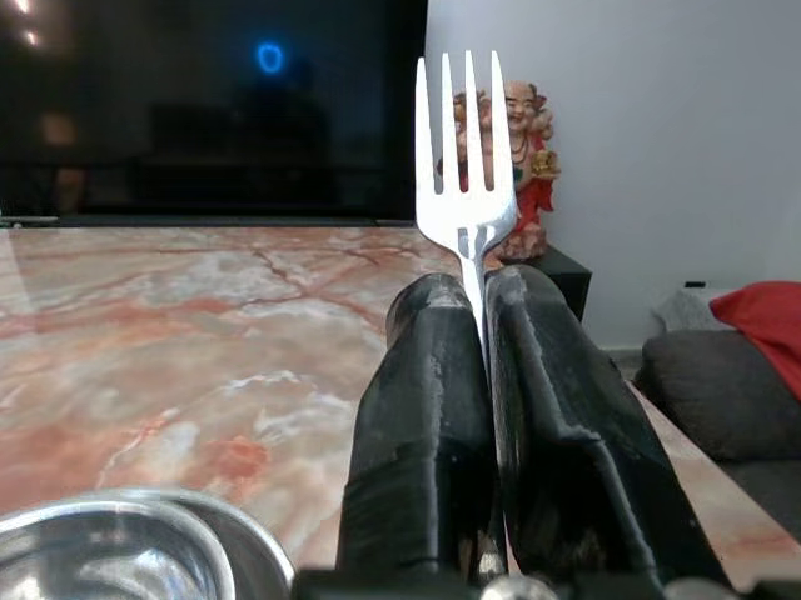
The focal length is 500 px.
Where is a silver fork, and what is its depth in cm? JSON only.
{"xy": [468, 221], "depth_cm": 11.2}
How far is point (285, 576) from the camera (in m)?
0.23
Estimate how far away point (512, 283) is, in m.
0.09
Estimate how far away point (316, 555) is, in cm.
27.9
